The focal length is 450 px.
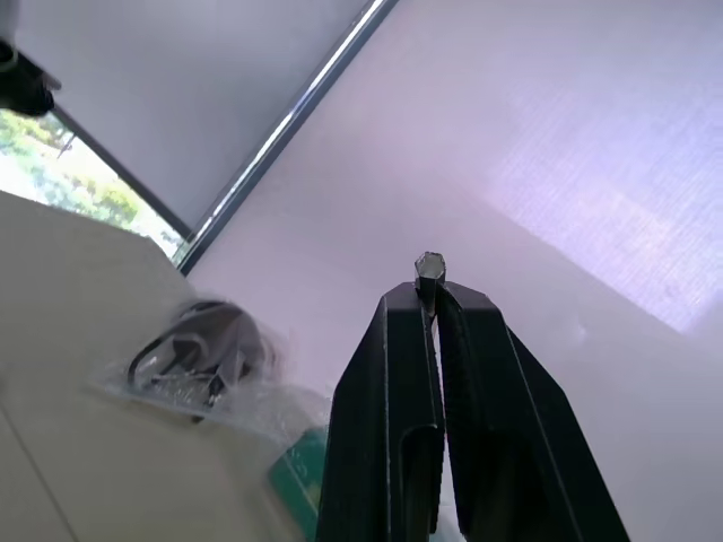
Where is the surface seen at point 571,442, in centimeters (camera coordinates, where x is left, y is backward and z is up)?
(-2.9, -6.0, -2.3)

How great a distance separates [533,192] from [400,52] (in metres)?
0.408

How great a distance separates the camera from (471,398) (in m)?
0.064

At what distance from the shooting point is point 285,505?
0.400 m

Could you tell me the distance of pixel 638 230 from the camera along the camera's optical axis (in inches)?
23.81

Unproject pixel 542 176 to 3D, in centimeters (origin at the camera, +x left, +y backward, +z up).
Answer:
(-28.9, -68.6, 14.7)

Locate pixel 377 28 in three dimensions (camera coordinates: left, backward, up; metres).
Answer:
(-0.045, -0.913, 0.502)

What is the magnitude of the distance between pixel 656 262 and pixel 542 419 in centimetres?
64.2

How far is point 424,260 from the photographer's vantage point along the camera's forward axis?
97mm

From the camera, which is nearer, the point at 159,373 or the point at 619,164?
the point at 159,373

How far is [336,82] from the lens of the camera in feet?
3.019

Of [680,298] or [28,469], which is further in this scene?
[680,298]

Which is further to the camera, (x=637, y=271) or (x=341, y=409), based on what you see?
(x=637, y=271)

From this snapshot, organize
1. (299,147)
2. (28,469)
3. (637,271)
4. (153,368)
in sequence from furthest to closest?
1. (299,147)
2. (637,271)
3. (153,368)
4. (28,469)

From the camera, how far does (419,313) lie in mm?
81

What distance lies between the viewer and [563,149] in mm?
681

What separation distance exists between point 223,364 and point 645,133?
65.5cm

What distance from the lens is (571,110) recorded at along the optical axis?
691 millimetres

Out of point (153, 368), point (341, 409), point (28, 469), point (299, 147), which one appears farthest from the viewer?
point (299, 147)

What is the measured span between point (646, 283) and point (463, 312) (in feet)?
2.047

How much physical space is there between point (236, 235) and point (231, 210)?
0.067 m

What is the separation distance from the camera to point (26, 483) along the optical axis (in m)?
0.276
